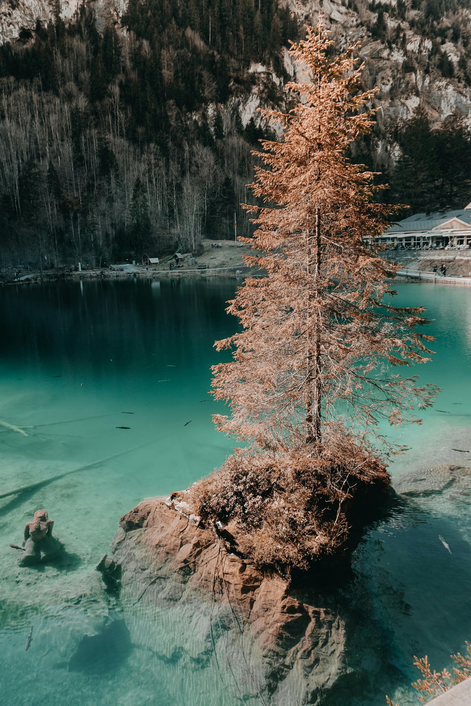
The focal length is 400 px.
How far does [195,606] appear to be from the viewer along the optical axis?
7.41 metres

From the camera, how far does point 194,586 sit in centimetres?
766

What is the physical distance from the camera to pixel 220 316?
35750mm

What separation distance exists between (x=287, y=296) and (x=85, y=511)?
7988mm

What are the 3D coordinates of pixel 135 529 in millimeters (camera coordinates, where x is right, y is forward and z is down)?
(-2280, 9078, 4027)

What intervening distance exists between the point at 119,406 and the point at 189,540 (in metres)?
10.9

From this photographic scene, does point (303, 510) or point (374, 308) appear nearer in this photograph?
point (303, 510)

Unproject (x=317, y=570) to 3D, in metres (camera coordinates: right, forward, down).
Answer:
(1.53, 7.48, 4.08)

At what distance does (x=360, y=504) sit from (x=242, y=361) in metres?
4.50

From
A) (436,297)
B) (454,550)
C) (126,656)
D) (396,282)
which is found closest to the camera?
(126,656)

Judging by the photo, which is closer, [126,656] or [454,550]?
[126,656]

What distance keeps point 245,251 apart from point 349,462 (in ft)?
231

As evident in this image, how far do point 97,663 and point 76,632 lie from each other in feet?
2.45

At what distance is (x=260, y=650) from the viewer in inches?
259

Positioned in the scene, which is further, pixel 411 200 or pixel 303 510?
pixel 411 200

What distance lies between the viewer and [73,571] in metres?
8.63

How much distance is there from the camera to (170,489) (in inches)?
463

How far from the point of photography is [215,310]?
126ft

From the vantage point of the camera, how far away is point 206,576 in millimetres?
7656

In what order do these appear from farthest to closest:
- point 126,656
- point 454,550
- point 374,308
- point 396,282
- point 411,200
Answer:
point 411,200 → point 396,282 → point 374,308 → point 454,550 → point 126,656

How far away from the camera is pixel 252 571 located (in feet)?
24.0

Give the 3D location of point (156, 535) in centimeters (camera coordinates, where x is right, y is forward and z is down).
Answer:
(-171, 863, 394)

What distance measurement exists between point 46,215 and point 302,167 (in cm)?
8464
